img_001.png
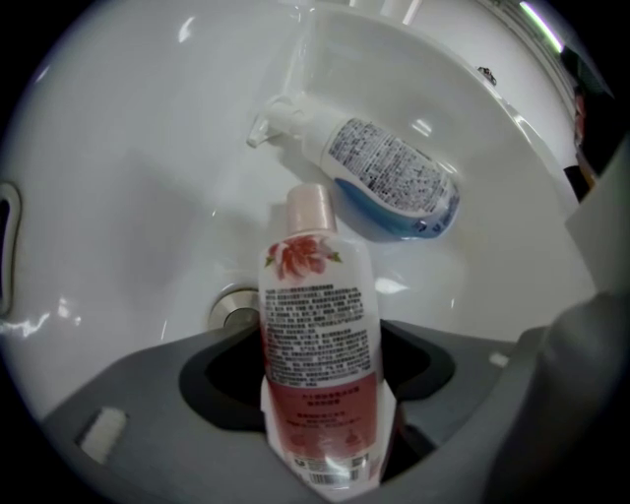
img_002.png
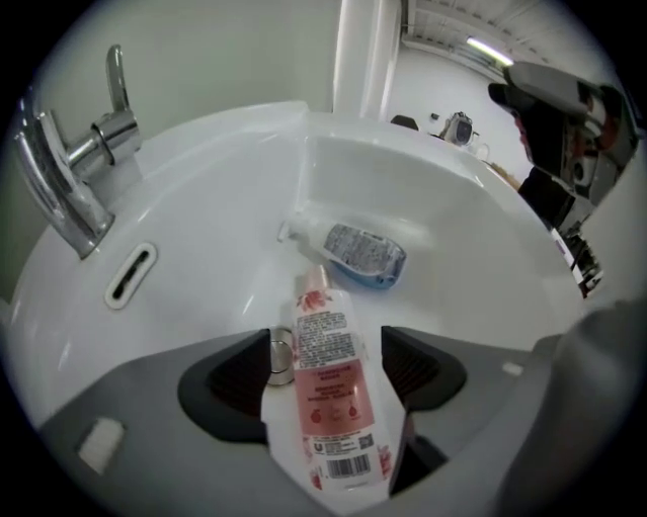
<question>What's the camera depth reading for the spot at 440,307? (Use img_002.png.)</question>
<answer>Seen from the camera, the spot at 440,307 lies at a depth of 6.9in.</answer>
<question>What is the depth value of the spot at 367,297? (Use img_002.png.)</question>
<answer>The distance from the camera to the spot at 367,297 comes out to 7.2in.</answer>
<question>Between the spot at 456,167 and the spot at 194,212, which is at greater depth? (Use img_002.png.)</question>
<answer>Between the spot at 456,167 and the spot at 194,212, the one lying at greater depth is the spot at 456,167.</answer>
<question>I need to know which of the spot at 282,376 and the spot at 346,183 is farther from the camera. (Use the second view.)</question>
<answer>Given the spot at 282,376 and the spot at 346,183, the farther one from the lens is the spot at 346,183.</answer>
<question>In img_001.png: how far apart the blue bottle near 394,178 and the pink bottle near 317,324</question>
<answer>Measured point to point, the blue bottle near 394,178 and the pink bottle near 317,324 are 3.6in apart.</answer>
